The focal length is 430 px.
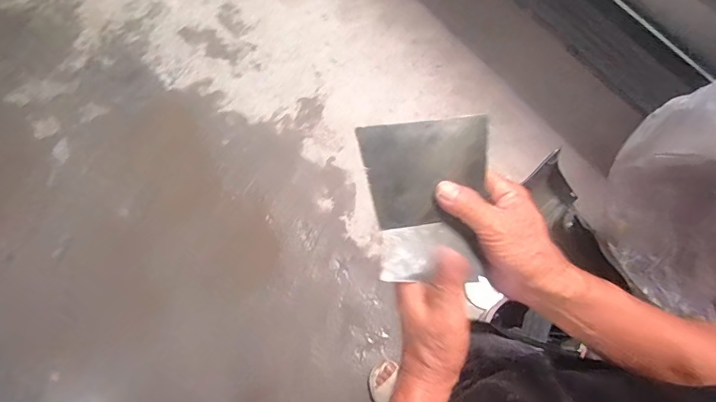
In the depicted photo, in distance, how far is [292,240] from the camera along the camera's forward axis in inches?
57.11

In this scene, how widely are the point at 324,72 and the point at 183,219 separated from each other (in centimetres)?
75.6

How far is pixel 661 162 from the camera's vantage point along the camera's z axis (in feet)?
3.271

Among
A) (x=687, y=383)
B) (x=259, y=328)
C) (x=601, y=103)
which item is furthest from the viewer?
(x=601, y=103)

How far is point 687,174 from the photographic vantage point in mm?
1059

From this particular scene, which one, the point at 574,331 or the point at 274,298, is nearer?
the point at 574,331

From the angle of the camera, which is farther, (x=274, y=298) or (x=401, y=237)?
(x=274, y=298)

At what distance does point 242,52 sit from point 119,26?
1.757 ft

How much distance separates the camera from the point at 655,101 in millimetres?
1246

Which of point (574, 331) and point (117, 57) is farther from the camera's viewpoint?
point (117, 57)

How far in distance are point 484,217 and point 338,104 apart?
133.7 centimetres

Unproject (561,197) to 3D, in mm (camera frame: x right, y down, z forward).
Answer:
(643, -10, 1357)

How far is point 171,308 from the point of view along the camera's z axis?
1.345 metres

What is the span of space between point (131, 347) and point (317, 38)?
128.1 cm

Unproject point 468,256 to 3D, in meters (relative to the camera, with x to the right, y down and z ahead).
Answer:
(0.098, 0.049, 0.378)

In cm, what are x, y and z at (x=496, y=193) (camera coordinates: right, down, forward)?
(12.2, -0.7, 37.8)

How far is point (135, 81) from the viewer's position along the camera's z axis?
1.625 m

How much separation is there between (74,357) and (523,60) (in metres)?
1.793

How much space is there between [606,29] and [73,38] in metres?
1.912

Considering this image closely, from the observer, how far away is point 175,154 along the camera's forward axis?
152.9 cm

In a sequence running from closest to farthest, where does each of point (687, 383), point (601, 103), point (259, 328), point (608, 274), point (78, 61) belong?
point (687, 383)
point (608, 274)
point (259, 328)
point (601, 103)
point (78, 61)

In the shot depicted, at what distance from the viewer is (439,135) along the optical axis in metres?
0.367

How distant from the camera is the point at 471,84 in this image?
1665 mm
